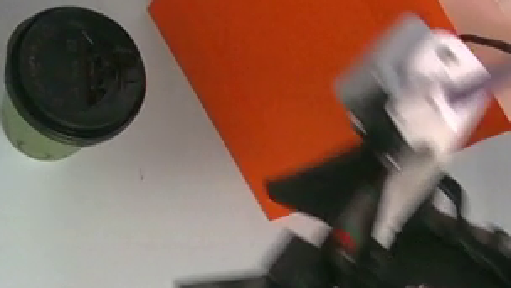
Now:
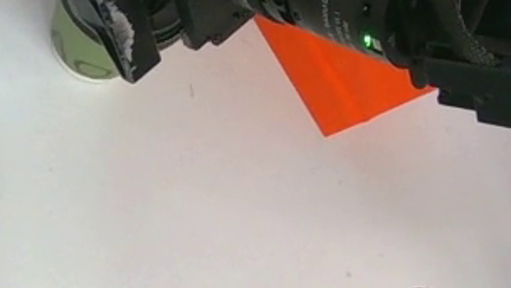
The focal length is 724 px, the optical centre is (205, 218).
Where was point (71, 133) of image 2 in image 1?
[20, 213]
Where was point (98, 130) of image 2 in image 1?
[47, 210]
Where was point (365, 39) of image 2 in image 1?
moved
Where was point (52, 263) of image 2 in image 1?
out of view
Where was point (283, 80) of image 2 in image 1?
[229, 165]
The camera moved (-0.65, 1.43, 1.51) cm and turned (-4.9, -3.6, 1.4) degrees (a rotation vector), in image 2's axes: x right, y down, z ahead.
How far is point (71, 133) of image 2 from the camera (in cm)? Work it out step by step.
In image 1: (20, 213)
Lens distortion: small
With the camera's turn undone = (20, 213) rotated by (4.9, 3.6, -1.4) degrees = (66, 155)
Disparity in y = 155 − 133 = 22 px
Pixels from centre = 155 − 218 = -63 px
Depth = (focal length × move down − pixels from centre × move ahead) / disparity = (724 × 1.43 − (-63) × 1.51) / 22 = (1035.32 − (-95.13)) / 22 = 1130.45 / 22 = 51.4 cm
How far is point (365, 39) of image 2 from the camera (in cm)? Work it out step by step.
In image 1: it moved, so can't triangulate
Estimated depth ≈ 26.6 cm
